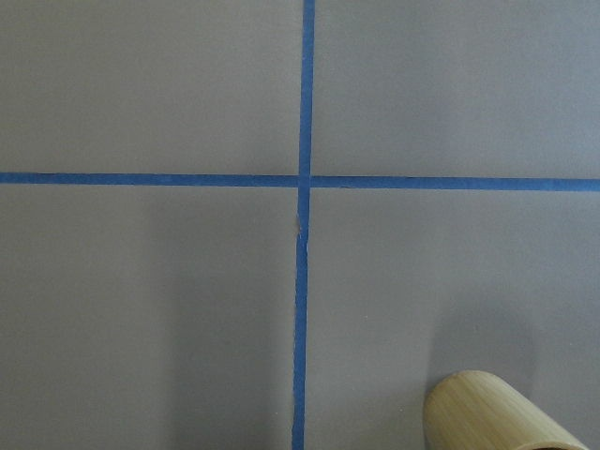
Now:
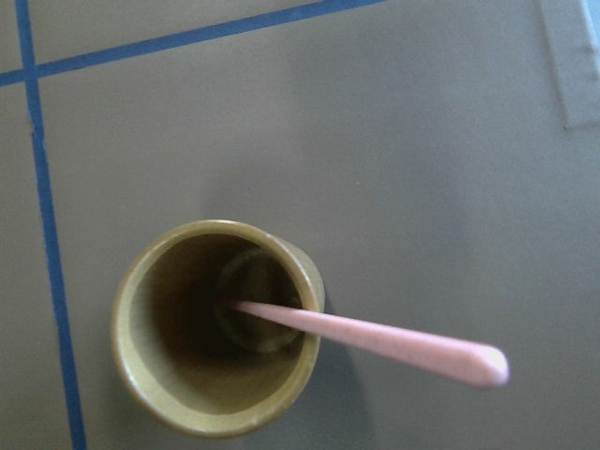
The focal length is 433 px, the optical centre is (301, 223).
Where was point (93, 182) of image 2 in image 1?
[343, 289]
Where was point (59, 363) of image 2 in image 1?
[288, 433]
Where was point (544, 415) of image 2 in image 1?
out of view
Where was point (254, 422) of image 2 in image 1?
out of view
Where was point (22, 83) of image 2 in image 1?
[296, 188]
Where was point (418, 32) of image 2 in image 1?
out of view
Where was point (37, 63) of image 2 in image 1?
[311, 173]
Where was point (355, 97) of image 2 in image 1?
[582, 269]
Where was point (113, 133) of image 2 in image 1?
[368, 251]
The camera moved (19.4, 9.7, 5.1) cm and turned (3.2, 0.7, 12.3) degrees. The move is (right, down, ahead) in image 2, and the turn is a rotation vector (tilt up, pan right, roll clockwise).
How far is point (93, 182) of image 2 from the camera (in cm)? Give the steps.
Same point in image 1: (343, 289)
Lens distortion: small
Without the rotation = (343, 289) rotated by (-3.2, -0.7, -12.3) degrees = (354, 304)
Parallax in x = 354 - 93 = 261 px
Pixels from centre = 354 - 301 = 53 px
Depth = (focal length · move right - pixels from centre · move ahead) / parallax = (433 · 19.4 - 53 · 5.1) / 261 = (8400.2 - 270.3) / 261 = 8129.9 / 261 = 31.1 cm
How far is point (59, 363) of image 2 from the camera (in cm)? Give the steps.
Same point in image 1: (288, 433)
Lens distortion: small
Without the rotation = (288, 433) rotated by (-3.2, -0.7, -12.3) degrees = (331, 462)
Parallax in x = 331 - 59 = 272 px
Pixels from centre = 331 - 301 = 30 px
Depth = (focal length · move right - pixels from centre · move ahead) / parallax = (433 · 19.4 - 30 · 5.1) / 272 = (8400.2 - 153) / 272 = 8247.2 / 272 = 30.3 cm
